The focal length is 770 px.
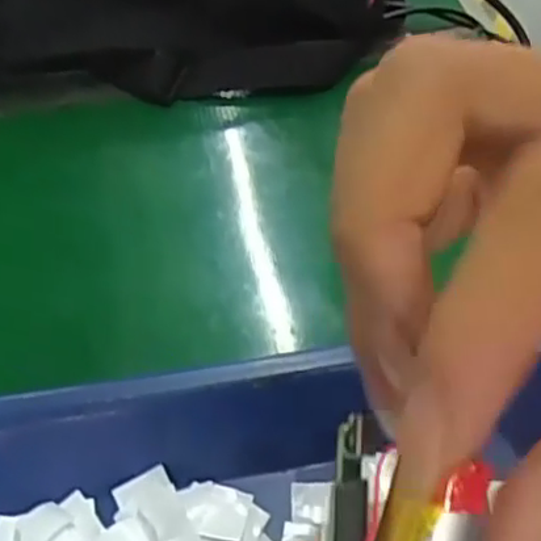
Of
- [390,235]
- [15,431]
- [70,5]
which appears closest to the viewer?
[390,235]

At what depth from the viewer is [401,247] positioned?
0.122m

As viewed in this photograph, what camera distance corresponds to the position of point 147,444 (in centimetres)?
28.9

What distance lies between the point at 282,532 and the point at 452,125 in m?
0.194

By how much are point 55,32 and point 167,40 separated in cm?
6.2

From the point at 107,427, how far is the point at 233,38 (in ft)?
0.796

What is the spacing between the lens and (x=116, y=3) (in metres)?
0.422

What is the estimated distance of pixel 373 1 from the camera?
44.8 cm

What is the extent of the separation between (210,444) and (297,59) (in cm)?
22.9

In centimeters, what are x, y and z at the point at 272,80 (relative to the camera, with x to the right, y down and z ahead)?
(0.1, -10.7, 42.6)

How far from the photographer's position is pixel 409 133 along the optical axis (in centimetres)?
12.4

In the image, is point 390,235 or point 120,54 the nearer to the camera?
point 390,235

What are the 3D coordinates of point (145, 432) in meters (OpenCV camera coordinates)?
(-0.046, 0.059, 0.287)

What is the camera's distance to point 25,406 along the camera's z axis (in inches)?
10.92

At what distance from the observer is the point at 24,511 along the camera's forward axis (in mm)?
285

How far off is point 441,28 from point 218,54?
0.144m

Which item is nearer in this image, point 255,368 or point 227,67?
point 255,368

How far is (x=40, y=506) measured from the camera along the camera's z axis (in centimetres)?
28.6

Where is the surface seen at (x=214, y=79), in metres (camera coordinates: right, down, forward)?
(-0.031, -0.108, 0.427)

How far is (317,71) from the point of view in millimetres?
427

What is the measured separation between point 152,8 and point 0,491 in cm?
27.0

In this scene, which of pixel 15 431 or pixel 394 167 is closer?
pixel 394 167

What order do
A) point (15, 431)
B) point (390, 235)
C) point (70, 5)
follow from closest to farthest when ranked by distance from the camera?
point (390, 235) → point (15, 431) → point (70, 5)
